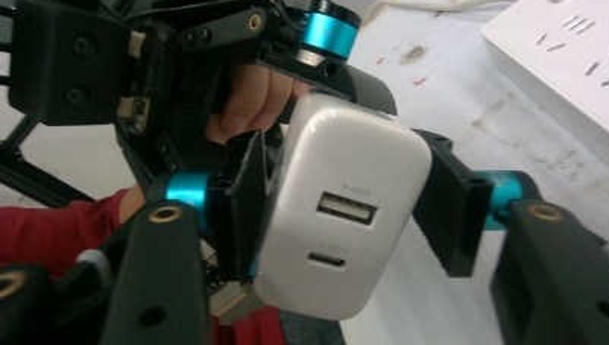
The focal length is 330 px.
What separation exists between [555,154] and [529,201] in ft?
0.376

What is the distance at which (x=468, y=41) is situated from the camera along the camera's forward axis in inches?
11.02

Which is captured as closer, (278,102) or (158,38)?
(158,38)

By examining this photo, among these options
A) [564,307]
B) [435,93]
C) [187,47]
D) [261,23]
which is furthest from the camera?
[435,93]

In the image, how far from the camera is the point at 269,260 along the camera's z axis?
0.087 metres

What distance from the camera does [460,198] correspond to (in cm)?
8.4

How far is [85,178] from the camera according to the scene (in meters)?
1.949

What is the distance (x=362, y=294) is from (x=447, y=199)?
0.035 m

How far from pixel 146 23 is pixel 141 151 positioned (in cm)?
5.4

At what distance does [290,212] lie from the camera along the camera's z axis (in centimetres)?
8.2

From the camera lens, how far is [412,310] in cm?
16.9

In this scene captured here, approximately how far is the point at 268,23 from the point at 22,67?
0.307 ft

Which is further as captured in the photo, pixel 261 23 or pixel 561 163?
pixel 561 163

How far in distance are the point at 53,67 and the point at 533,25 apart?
24.2 cm

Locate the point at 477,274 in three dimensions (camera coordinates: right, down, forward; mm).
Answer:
(83, 49, 156)

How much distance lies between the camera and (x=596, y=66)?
0.146m

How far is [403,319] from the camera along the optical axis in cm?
16.9

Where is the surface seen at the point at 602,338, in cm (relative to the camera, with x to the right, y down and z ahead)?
(4.2, 2.3, 4.6)

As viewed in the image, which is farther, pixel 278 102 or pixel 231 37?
pixel 278 102

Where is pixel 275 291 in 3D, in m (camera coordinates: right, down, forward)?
(-0.008, 0.032, 0.089)

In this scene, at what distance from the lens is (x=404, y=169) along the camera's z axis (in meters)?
0.078

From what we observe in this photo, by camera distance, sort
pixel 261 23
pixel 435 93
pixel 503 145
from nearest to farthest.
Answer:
1. pixel 261 23
2. pixel 503 145
3. pixel 435 93
